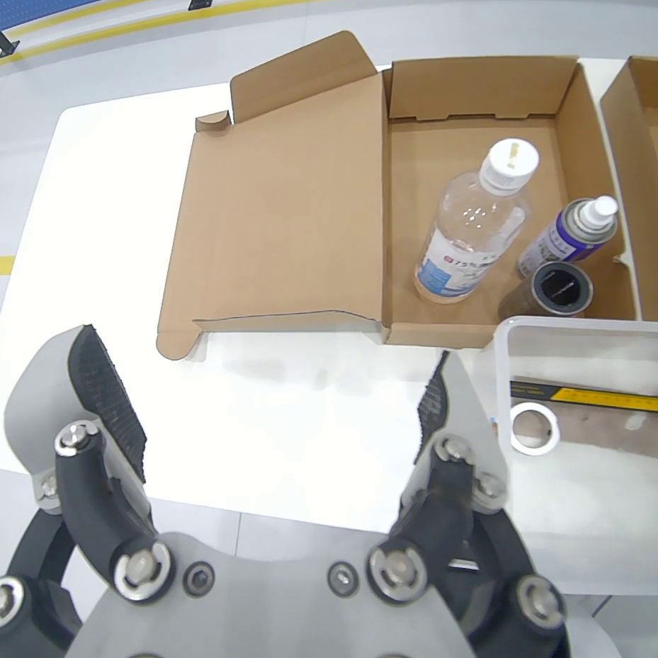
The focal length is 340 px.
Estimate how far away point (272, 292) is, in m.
0.374
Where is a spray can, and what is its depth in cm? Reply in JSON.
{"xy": [584, 224], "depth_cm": 26.5}
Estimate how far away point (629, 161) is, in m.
0.339
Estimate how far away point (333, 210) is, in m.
0.365
